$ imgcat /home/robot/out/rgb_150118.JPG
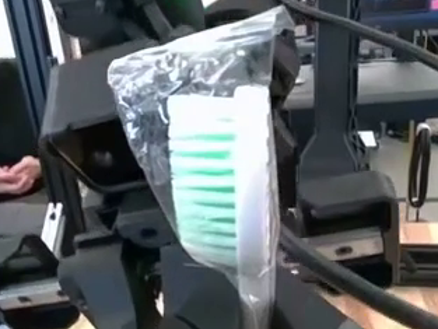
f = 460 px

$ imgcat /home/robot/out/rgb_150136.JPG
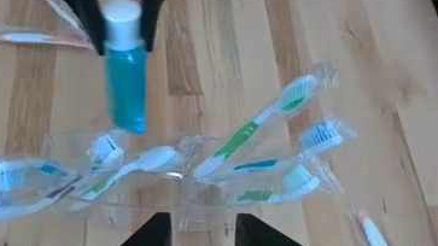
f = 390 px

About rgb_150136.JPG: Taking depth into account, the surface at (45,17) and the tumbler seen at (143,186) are 25.1 centimeters apart.
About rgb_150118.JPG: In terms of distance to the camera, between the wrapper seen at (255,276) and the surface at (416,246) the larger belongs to the surface at (416,246).
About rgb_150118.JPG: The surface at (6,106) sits 130.4 centimeters from the camera.
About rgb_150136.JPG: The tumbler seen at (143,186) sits 38.9 centimeters from the camera.
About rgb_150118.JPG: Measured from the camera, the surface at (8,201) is 124.3 centimeters away.
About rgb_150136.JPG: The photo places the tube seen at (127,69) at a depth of 22.9 centimeters.
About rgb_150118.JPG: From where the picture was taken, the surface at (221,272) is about 9.3 centimeters away.
